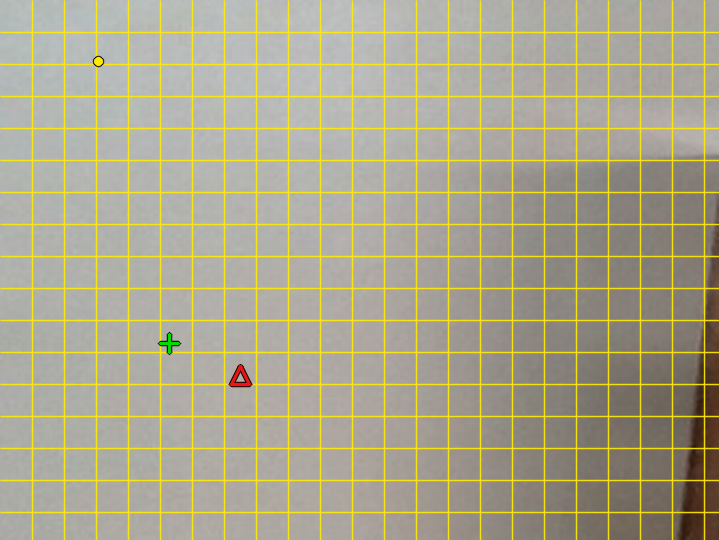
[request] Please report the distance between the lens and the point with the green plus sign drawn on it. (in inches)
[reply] Approximately 25 inches
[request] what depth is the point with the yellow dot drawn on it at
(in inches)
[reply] Approximately 24 inches
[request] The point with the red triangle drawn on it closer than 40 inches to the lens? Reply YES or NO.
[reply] YES
